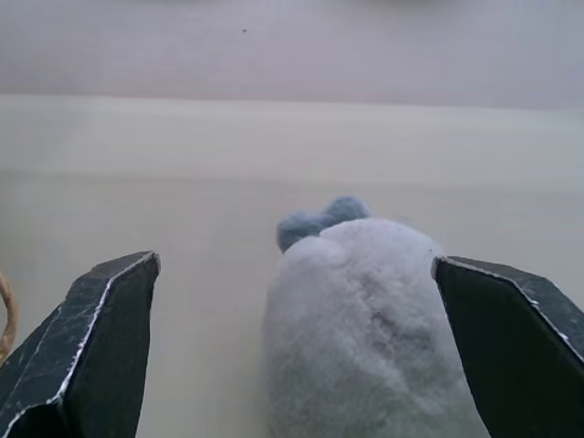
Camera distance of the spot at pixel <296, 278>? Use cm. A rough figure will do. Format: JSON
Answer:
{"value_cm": 15}
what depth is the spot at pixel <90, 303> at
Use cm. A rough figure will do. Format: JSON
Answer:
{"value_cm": 7}
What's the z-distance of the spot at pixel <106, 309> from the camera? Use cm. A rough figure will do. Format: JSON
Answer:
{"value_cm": 7}
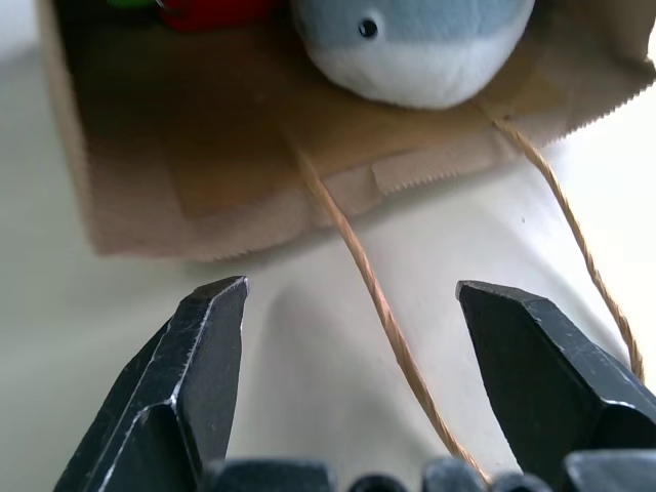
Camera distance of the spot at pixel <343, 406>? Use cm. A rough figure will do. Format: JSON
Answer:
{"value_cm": 11}
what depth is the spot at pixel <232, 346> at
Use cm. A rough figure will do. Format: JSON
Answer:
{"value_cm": 9}
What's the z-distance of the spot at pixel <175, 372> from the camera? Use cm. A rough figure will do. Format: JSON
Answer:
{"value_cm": 6}
